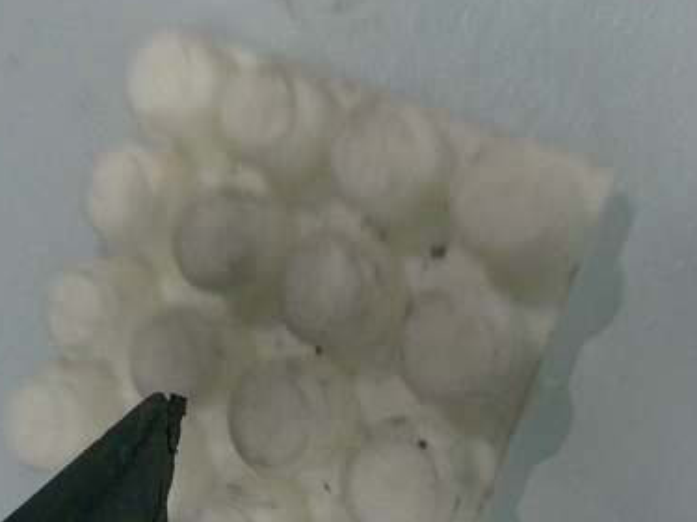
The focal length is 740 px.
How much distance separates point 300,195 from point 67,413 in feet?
0.270

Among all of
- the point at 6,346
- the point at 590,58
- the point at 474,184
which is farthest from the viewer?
the point at 6,346

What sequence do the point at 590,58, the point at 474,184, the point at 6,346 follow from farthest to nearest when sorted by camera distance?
1. the point at 6,346
2. the point at 590,58
3. the point at 474,184

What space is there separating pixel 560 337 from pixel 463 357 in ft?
0.110

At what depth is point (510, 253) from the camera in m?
0.148

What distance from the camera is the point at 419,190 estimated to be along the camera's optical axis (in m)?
0.154

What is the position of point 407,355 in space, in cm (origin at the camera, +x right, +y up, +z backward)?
(1.2, -1.9, -15.2)

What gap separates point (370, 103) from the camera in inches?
6.42

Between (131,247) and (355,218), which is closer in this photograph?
(355,218)

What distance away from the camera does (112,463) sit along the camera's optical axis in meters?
0.085

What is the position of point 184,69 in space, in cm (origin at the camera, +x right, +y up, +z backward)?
(-3.9, 4.6, -18.0)

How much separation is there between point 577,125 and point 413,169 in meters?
0.044

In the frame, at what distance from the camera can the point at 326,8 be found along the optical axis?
0.198 m

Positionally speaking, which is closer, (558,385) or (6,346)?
(558,385)

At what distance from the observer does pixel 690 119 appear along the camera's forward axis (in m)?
0.159

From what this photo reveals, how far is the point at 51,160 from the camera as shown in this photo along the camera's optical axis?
238 mm

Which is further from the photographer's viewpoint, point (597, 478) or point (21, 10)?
point (21, 10)

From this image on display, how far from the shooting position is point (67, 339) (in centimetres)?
19.1

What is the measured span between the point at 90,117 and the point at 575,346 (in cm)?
15.9

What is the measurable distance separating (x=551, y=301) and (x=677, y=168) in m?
0.043

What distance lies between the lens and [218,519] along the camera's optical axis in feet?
0.550

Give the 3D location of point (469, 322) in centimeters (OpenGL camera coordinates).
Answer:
(2.4, -1.2, -14.6)

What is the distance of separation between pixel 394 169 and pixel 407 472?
6.2cm
